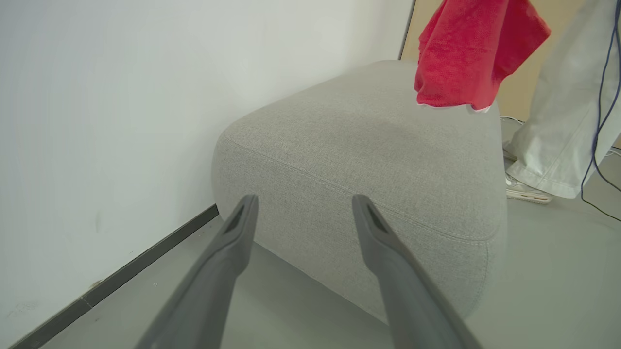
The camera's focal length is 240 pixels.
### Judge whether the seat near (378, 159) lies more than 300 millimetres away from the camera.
Yes.

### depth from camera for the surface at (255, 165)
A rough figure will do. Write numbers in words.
Four hundred fourteen millimetres.

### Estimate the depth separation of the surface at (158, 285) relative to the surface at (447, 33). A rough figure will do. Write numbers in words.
Two hundred fifty-seven millimetres.

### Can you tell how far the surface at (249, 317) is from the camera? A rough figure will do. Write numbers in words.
Four hundred eighty-six millimetres.

